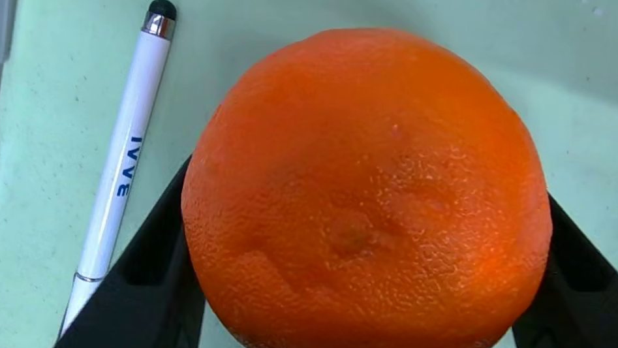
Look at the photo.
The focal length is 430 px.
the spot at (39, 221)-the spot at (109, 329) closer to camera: the spot at (109, 329)
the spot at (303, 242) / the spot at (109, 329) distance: 1.4 inches
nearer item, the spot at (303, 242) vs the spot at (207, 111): the spot at (303, 242)
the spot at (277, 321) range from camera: 2.8 inches
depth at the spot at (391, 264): 2.7 inches
